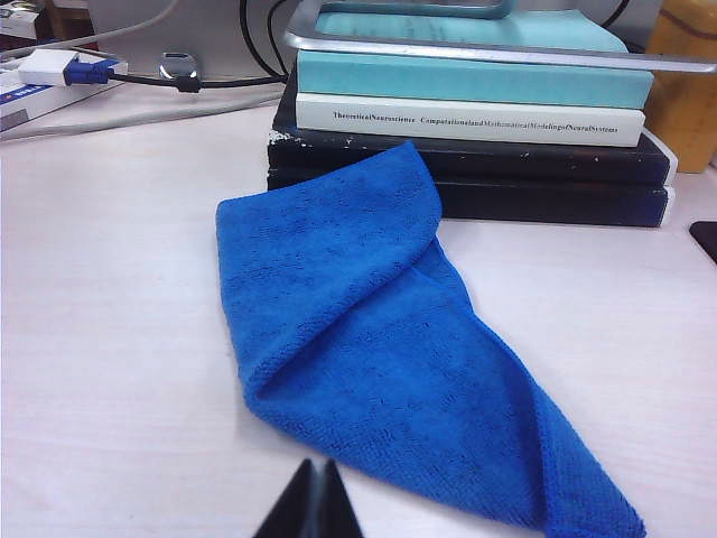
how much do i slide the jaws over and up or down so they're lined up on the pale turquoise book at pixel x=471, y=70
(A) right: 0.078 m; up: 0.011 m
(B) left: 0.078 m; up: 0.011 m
(A)
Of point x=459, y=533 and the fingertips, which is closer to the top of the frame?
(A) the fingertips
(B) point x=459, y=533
(A)
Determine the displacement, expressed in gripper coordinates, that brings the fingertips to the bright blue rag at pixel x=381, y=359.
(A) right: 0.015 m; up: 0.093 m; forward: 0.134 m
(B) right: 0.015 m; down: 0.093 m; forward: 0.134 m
(B)
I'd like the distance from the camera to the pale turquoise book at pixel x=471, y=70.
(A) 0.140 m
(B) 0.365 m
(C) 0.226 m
(B)
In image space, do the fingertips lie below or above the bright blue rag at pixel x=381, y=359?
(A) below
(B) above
(A)
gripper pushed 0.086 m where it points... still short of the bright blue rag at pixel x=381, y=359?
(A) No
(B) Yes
(B)
